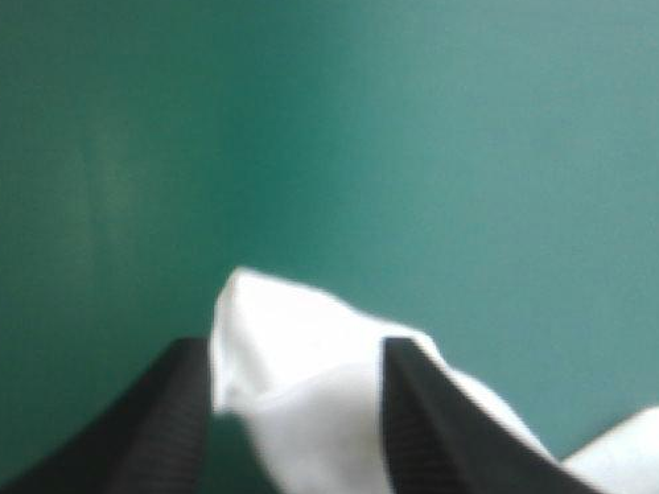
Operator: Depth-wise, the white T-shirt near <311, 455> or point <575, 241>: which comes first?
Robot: the white T-shirt near <311, 455>
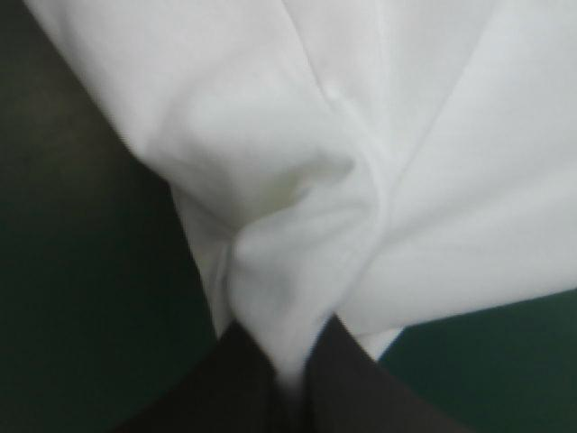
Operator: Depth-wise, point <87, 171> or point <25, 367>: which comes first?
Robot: point <87, 171>
